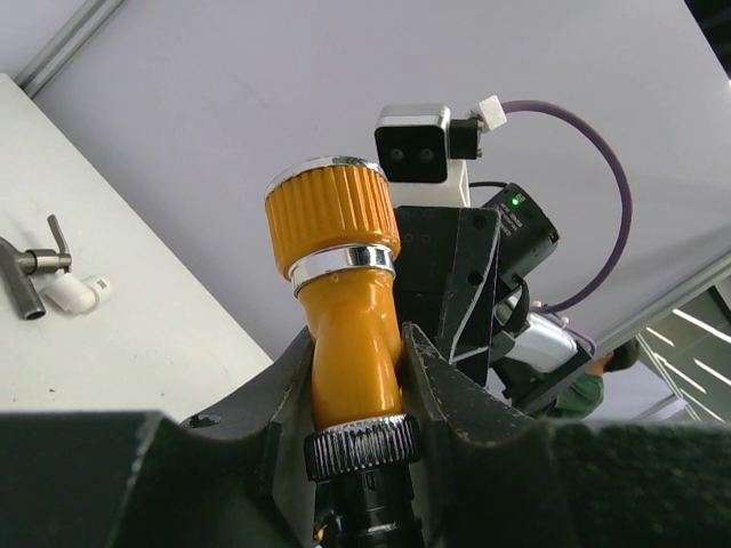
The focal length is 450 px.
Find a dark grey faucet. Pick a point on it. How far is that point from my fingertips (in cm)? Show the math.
Where the fingertips would meet: at (363, 332), depth ≈ 14.9 cm
Dark grey faucet: at (18, 265), depth ≈ 47.6 cm
Forward = object depth − fingertip depth = 47.6 − 14.9 = 32.7 cm
Right of the fingertips ≈ -37.4 cm
Down from the fingertips ≈ -3.4 cm
Total distance = √(forward² + right² + down²) = √(32.7² + (-37.4)² + (-3.4)²) = 49.8 cm
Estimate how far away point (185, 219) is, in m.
0.824
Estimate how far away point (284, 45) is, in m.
0.743
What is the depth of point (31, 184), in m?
0.598
